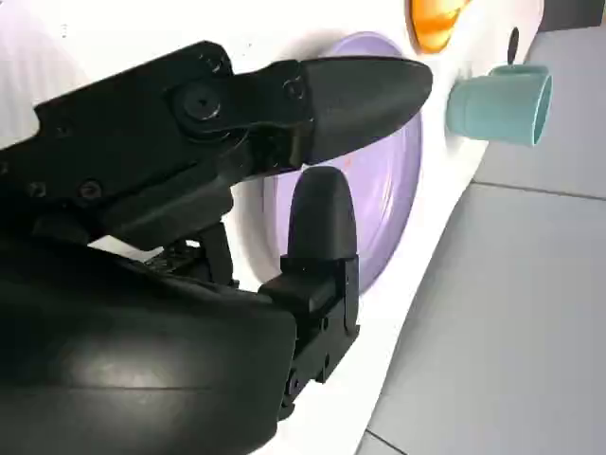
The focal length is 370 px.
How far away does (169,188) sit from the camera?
0.211 feet
